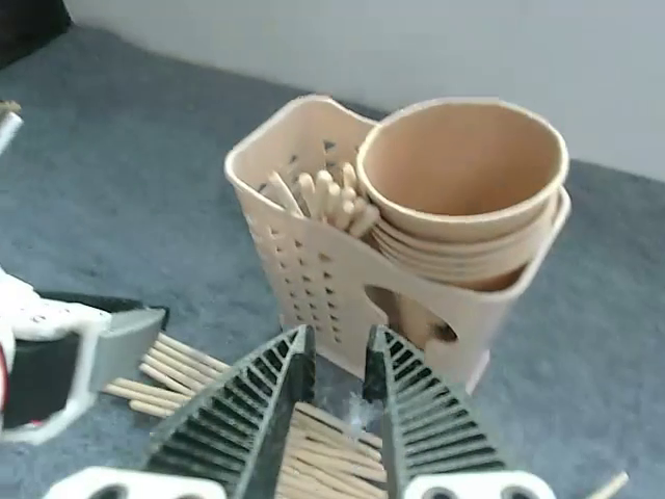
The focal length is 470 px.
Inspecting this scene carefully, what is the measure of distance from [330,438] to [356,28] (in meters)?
0.360

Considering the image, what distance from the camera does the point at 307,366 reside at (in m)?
0.120

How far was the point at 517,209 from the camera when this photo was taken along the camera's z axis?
15.2 centimetres

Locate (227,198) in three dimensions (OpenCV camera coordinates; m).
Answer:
(-0.107, -0.047, 0.428)

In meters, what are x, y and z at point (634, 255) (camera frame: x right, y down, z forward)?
(0.225, 0.004, 0.366)

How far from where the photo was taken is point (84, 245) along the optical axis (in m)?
0.399

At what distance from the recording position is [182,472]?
0.078 meters

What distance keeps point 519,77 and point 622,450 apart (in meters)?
0.296

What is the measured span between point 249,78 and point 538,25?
320mm

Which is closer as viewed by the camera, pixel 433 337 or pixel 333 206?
pixel 333 206

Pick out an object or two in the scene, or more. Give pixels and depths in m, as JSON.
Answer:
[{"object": "beige slotted basket", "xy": [311, 261], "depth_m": 0.231}]

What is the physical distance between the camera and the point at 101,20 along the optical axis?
61.6 centimetres

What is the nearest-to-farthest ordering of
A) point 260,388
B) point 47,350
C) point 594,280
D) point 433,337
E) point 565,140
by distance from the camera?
point 260,388 → point 47,350 → point 433,337 → point 594,280 → point 565,140

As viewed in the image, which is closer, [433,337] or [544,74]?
[433,337]

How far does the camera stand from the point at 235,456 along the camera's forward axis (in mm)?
83

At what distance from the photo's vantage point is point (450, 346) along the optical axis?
0.699 ft

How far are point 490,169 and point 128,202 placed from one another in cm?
34.5

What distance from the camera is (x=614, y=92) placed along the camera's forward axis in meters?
0.376
